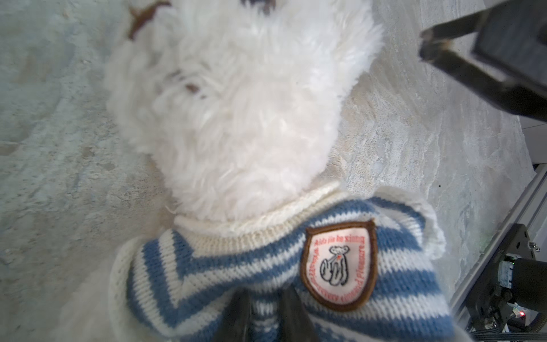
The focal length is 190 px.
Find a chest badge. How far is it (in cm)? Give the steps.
Position in the image: (339, 268)
Endpoints: (300, 270), (376, 264)
Size in the image = √((376 - 300)² + (270 - 264)²) = 76 px
Physical size ≈ 3.1 cm
Distance = focal length × physical size / size in the image = 190 × 3.1 / 76 = 7.8 cm
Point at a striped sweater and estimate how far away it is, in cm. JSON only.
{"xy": [177, 276], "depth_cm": 8.4}
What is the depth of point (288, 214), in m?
0.081
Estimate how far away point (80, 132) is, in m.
0.117
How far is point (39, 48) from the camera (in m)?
0.114
